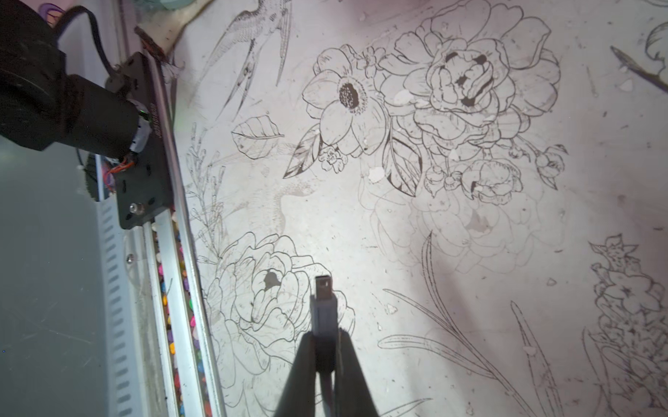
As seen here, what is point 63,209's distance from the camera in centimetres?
30.8

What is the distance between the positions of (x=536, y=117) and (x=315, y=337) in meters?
0.175

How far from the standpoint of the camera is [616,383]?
129mm

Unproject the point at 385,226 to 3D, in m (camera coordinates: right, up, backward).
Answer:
(0.036, -0.012, -0.175)

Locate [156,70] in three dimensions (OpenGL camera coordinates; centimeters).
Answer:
(-21.3, 15.4, -28.5)

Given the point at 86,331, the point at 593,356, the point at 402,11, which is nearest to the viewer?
the point at 593,356

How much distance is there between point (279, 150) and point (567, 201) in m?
0.198

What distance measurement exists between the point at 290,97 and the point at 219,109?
0.267ft

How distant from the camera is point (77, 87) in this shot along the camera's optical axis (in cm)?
21.0

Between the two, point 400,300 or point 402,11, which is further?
point 402,11

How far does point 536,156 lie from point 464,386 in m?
0.134

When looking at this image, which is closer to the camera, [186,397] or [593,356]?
[593,356]

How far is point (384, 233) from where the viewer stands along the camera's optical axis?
0.574 ft

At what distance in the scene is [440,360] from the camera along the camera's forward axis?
0.503 ft

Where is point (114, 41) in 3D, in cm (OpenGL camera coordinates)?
(-29.6, 21.0, -31.8)

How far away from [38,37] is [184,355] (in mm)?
267

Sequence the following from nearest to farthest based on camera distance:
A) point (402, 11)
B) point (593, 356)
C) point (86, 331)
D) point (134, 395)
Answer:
point (593, 356)
point (402, 11)
point (134, 395)
point (86, 331)

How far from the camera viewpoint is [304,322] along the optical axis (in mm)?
185

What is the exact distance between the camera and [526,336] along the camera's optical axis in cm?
14.2

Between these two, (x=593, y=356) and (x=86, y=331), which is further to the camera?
(x=86, y=331)

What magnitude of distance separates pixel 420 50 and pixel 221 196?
0.661 feet

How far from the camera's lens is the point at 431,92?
178mm

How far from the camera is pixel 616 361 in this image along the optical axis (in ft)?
0.425
